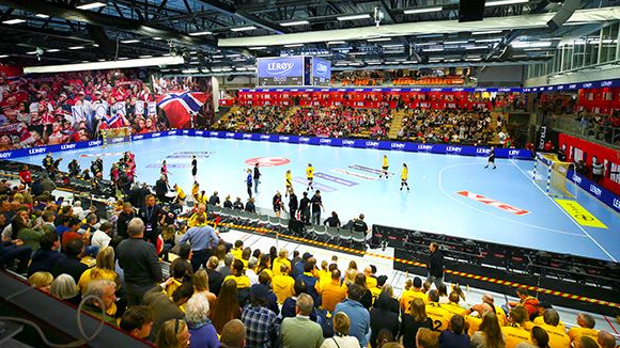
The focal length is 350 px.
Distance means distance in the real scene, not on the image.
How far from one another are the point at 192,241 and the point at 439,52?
2842 cm

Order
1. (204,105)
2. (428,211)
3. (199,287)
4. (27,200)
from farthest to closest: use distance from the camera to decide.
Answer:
(204,105)
(428,211)
(27,200)
(199,287)

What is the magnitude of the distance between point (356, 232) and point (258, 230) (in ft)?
11.5

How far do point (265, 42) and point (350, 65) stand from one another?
17.6m

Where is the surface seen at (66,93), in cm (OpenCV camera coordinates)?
(-2181, -724, 3086)

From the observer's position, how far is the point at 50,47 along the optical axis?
2119 centimetres

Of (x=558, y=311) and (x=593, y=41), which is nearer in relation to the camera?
(x=558, y=311)

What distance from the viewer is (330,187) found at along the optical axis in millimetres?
18526

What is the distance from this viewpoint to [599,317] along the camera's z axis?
7.62m

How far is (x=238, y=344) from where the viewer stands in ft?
8.59

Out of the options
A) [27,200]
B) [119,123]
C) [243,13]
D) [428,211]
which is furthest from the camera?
[119,123]

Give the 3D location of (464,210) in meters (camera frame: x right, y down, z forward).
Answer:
(6.58, 1.57, 14.95)

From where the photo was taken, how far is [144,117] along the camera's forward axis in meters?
38.5

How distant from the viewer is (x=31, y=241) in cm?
660

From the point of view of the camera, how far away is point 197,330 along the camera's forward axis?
362cm

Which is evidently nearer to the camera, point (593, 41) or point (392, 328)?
point (392, 328)

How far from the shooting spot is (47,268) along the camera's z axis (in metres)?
5.17

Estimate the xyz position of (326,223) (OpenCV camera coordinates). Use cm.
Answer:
(60, 182, 1278)

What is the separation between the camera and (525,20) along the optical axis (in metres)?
11.7

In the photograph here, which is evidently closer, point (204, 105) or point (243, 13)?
point (243, 13)

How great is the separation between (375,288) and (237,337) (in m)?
4.46

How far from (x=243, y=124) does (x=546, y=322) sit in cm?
4025

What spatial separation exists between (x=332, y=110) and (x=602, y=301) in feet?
113
